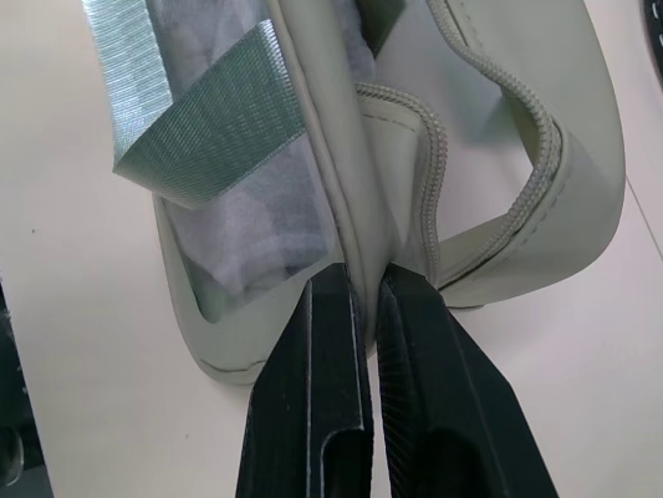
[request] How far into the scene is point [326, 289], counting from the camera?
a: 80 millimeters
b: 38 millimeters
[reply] a
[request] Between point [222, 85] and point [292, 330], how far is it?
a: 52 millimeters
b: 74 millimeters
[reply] a
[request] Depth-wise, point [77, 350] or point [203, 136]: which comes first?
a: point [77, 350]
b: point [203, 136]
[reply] b
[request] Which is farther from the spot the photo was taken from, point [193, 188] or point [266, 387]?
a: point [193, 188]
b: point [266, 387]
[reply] a
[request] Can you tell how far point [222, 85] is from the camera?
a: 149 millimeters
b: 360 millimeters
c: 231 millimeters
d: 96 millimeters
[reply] d
